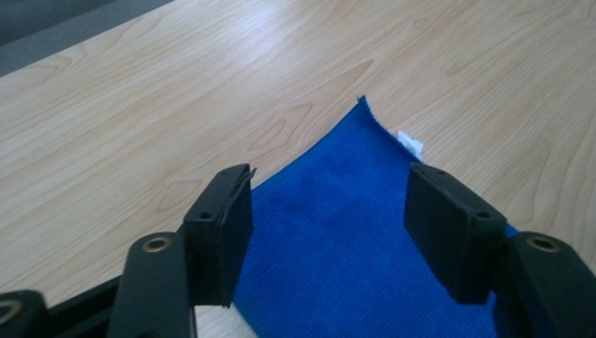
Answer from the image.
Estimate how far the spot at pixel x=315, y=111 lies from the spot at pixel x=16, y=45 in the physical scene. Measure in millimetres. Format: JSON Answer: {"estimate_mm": 1436}
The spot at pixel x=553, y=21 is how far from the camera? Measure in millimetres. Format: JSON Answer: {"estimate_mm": 289}
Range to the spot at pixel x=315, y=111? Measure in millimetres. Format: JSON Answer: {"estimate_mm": 229}
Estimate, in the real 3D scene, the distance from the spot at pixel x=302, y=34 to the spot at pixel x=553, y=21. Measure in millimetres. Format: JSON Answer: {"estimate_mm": 240}
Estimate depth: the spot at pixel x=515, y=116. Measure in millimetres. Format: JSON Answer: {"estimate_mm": 230}
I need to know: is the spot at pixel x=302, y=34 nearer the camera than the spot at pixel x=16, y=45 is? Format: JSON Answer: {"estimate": true}
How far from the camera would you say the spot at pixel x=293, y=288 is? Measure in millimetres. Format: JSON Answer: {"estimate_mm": 165}
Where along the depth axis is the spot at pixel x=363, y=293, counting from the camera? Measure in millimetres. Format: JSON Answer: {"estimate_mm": 164}
